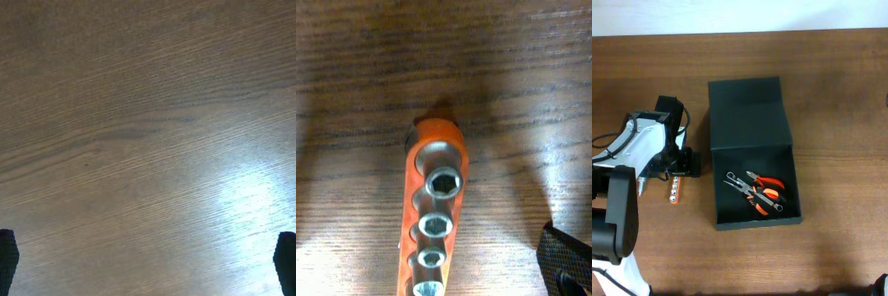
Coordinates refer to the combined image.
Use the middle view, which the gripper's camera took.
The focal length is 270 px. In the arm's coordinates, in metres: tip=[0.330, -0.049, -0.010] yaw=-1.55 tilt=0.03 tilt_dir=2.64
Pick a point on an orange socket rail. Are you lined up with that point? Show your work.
Orange socket rail: at (434, 206)
Spot straight below the gripper: (411, 242)
Error right in the picture ~ 0.007 m
Error up in the picture ~ 0.032 m
Picture right, in the arm's axes = (cos(yaw), sin(yaw)) = (cos(-1.55), sin(-1.55)) = (0.021, -1.000)
Picture up, in the arm's axes = (-sin(yaw), cos(yaw)) = (1.000, 0.021)
Move = error right * picture right + error up * picture up = 0.007 * (0.021, -1.000) + 0.032 * (1.000, 0.021) = (0.032, -0.006) m
New position = tip + move = (0.330, -0.049) + (0.032, -0.006) = (0.362, -0.055) m
Distance to move = sqrt(0.032**2 + (-0.006)**2) = 0.033 m
Lined up (within 0.02 m)? 0.033 >= 0.02, so no
